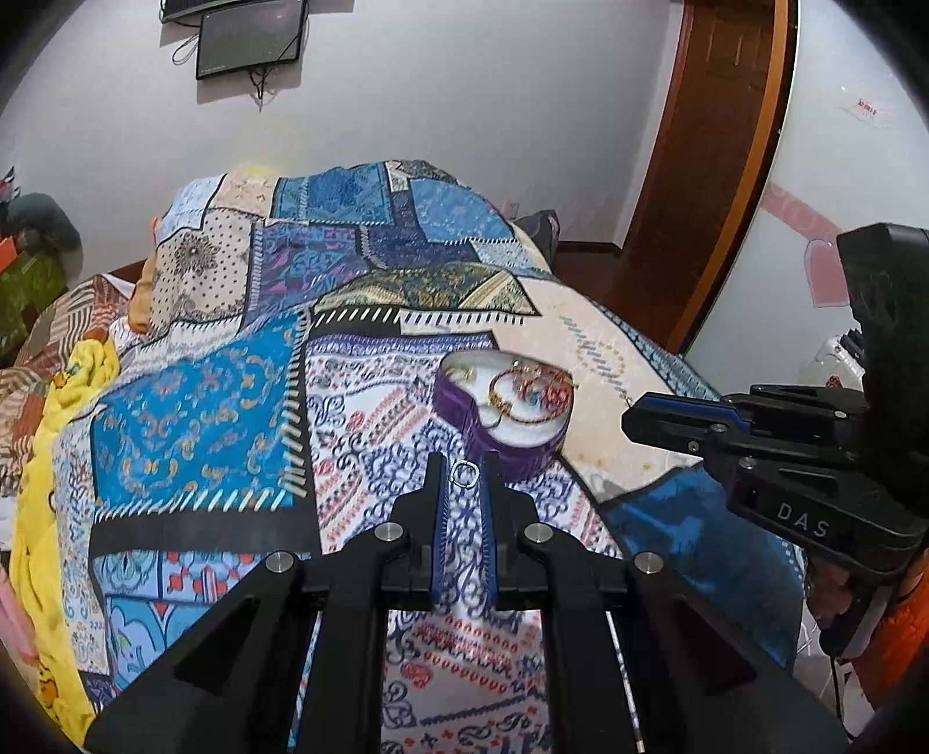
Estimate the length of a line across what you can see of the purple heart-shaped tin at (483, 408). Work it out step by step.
True size ≈ 9.0 cm
Edges: (434, 393), (565, 433)
Size in the image = √((565 − 434)² + (433 − 393)²) = 137 px
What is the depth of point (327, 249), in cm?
52.3
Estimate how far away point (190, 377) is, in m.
0.229
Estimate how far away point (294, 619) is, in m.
0.054
